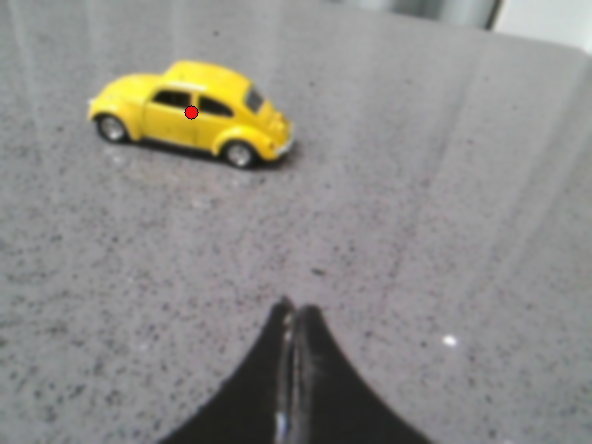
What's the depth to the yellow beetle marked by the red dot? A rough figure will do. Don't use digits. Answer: twenty-three centimetres
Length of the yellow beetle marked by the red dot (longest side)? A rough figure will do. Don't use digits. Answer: eleven centimetres
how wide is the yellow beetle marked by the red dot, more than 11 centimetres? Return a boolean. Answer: false
